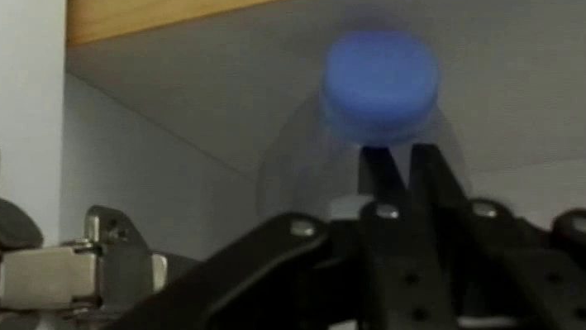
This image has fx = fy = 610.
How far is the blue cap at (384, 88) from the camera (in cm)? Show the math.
Real span ≈ 3.4 cm
Edges: (323, 81), (437, 94)
Span in pixels = √((437 - 323)² + (94 - 81)²) = 115 px
Depth = focal length · real span / span in pixels = 610 · 3.4 / 115 = 18.0 cm
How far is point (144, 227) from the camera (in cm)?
21.8
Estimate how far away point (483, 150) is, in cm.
33.6
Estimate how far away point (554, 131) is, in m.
0.314
